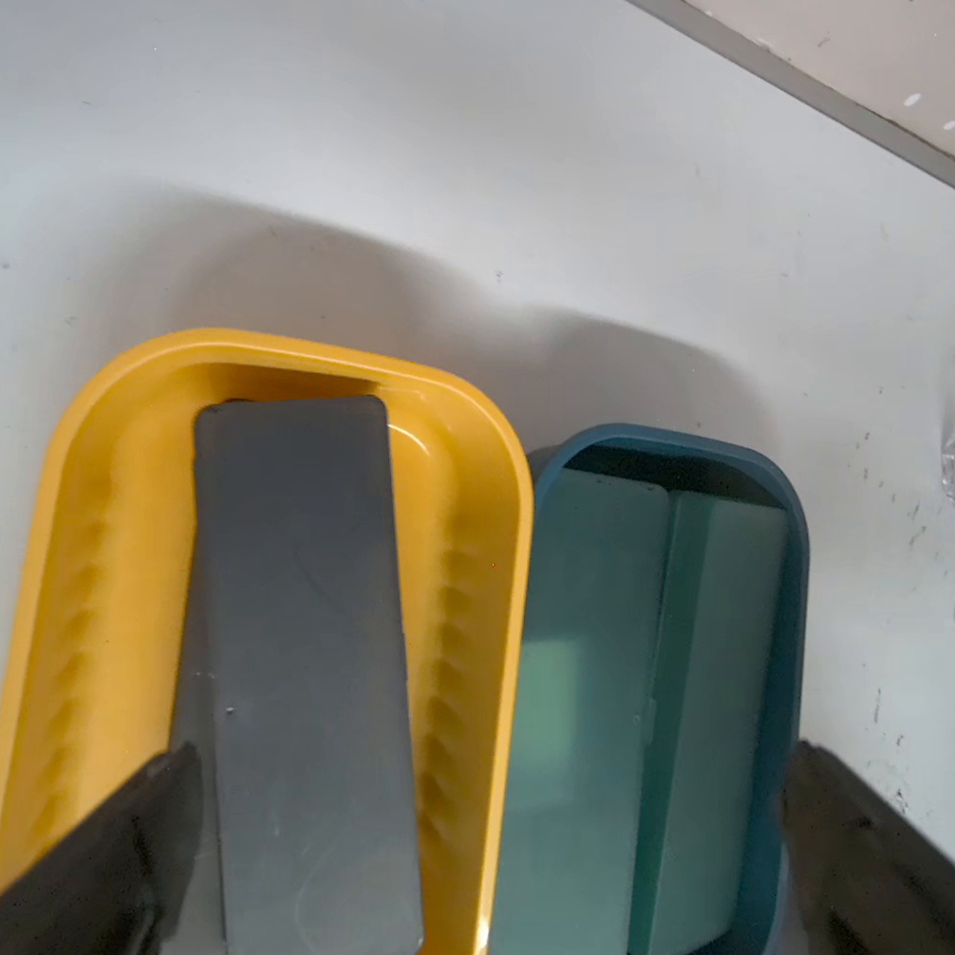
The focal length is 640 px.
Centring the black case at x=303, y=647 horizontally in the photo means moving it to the right.
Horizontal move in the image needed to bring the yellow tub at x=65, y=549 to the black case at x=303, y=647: right.
